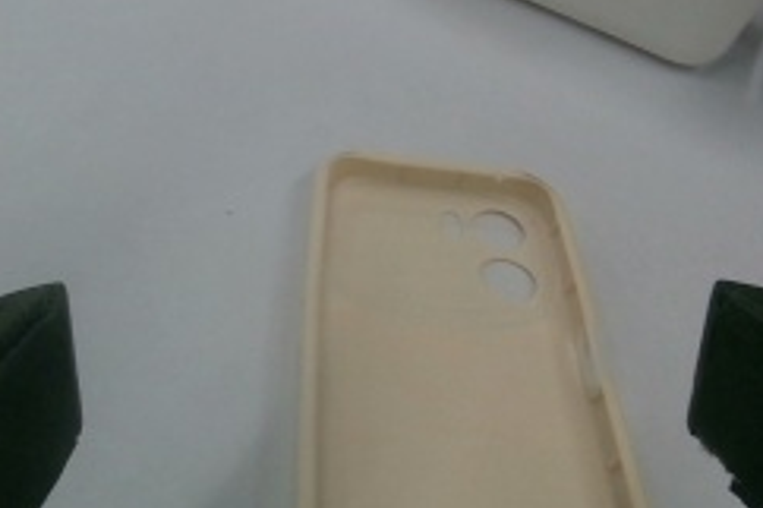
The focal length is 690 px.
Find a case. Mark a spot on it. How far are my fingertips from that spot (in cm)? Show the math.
Where the fingertips would meet: pixel (371, 314), depth ≈ 11.4 cm
Case: pixel (449, 411), depth ≈ 18.2 cm
Forward = object depth − fingertip depth = 18.2 − 11.4 = 6.8 cm
Right of the fingertips ≈ 2.7 cm
Down from the fingertips ≈ 3.0 cm
Straight-line distance = √(forward² + right² + down²) = √(6.8² + 2.7² + 3.0²) = 7.9 cm
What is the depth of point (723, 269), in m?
0.233
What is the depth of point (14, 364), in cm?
7.7
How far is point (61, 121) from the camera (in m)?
0.231
